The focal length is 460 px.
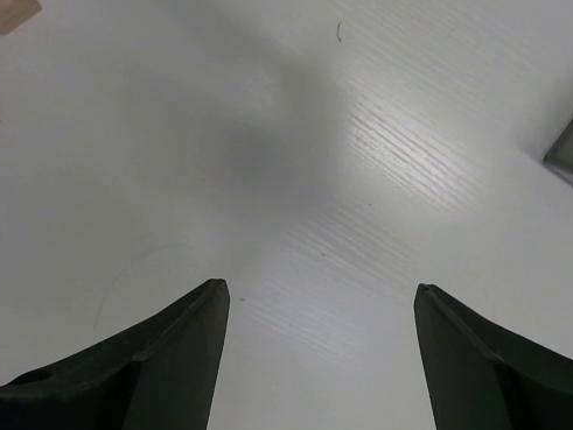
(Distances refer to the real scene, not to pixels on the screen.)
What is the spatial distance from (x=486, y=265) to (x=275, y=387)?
0.184 m

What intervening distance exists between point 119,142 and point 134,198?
0.123ft

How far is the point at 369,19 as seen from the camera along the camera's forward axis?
27.8cm

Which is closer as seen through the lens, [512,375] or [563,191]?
[512,375]

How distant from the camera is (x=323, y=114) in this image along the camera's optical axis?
0.295 m

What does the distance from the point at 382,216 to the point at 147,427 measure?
248 mm

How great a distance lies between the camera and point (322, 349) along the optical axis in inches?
13.51

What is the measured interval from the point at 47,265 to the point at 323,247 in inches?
7.57

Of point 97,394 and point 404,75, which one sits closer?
point 97,394

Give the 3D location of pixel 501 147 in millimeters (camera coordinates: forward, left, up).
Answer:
(297, -144, 46)

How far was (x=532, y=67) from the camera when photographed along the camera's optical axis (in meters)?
0.282

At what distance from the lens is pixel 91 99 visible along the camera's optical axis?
11.72 inches

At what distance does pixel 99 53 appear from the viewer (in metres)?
0.290

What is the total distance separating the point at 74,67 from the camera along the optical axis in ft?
0.960

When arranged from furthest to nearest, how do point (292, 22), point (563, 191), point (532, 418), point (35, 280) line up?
point (35, 280), point (563, 191), point (292, 22), point (532, 418)

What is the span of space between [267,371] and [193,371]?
0.250 m

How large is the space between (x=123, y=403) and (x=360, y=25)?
26.1 centimetres

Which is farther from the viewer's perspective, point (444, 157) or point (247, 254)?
point (247, 254)

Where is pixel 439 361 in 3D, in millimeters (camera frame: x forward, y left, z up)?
(114, -39, -38)

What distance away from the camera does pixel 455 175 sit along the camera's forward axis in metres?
0.303

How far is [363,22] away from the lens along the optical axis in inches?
10.97

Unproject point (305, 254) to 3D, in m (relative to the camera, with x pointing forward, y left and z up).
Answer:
(0.322, -0.014, -0.028)

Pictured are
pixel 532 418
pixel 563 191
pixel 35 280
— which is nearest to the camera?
pixel 532 418
